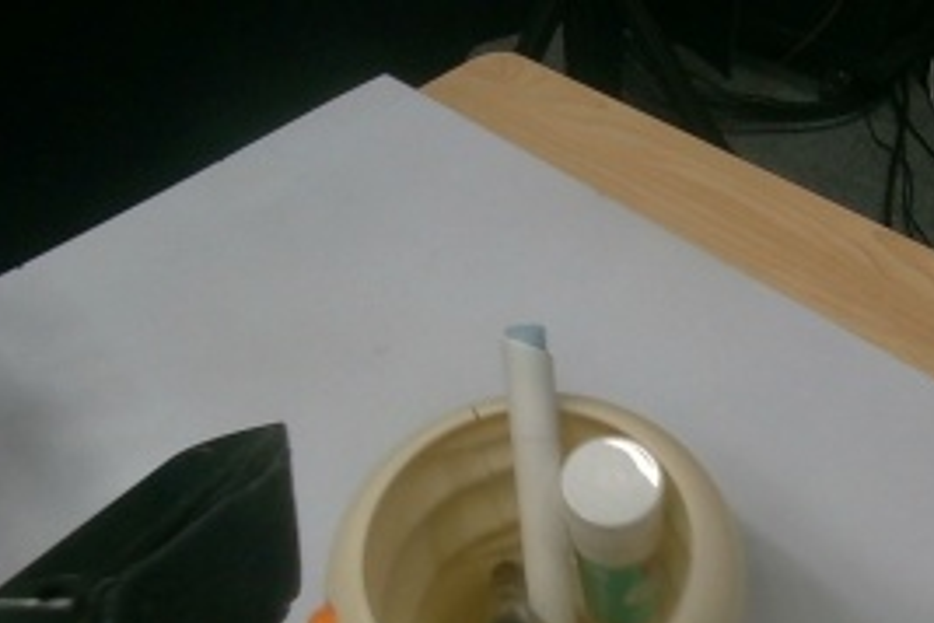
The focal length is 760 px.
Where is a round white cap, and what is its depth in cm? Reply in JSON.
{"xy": [610, 470], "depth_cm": 18.9}
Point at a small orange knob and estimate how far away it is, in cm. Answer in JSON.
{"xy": [323, 621], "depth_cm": 17.7}
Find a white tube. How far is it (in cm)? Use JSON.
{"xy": [526, 358], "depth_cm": 18.7}
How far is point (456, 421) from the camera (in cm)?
20.2
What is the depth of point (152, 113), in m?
0.542
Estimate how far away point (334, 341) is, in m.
0.360
